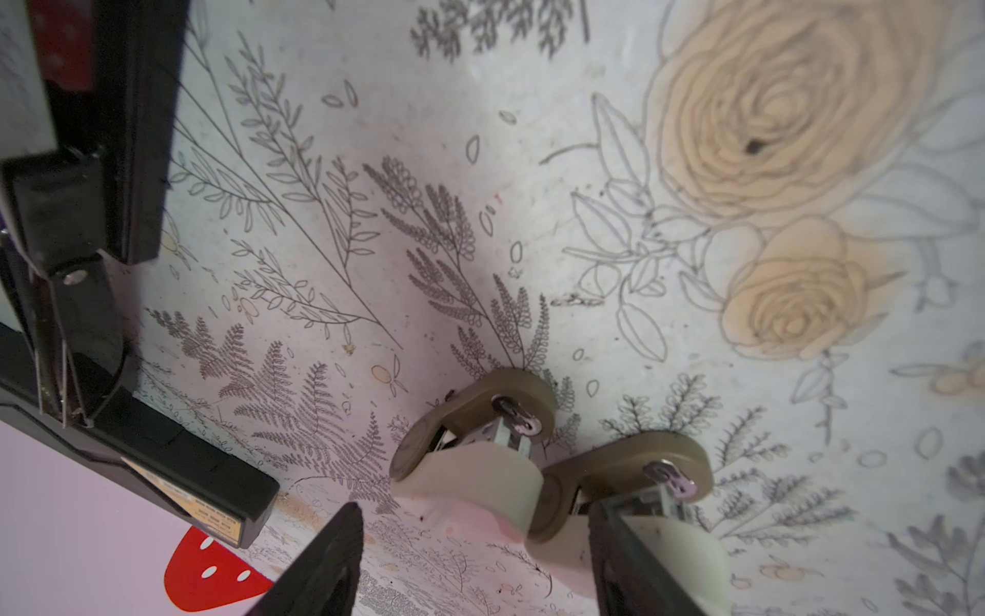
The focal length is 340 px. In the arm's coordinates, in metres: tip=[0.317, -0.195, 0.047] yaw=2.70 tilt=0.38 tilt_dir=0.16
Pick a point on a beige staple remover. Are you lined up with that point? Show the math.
Beige staple remover: at (532, 468)
Spot straight below the gripper: (509, 406)
Offset right in the picture ≈ 0.012 m
Offset up in the picture ≈ 0.014 m (measured parallel to the ground, though from here the point appears below the landing spot)
Picture right, in the arm's axes = (cos(yaw), sin(yaw)) = (cos(2.70), sin(2.70)) = (-0.904, 0.427)
Picture up, in the arm's axes = (-sin(yaw), cos(yaw)) = (-0.427, -0.904)
Move = offset right × picture right + offset up × picture up = 0.012 × (-0.904, 0.427) + 0.014 × (-0.427, -0.904) = (-0.017, -0.008) m
New position = tip + move = (0.317, -0.195) + (-0.017, -0.008) = (0.300, -0.203) m
Length of the move = √((-0.017)² + (-0.008)²) = 0.019 m
Lined up (within 0.02 m)? 0.019 < 0.02, so yes
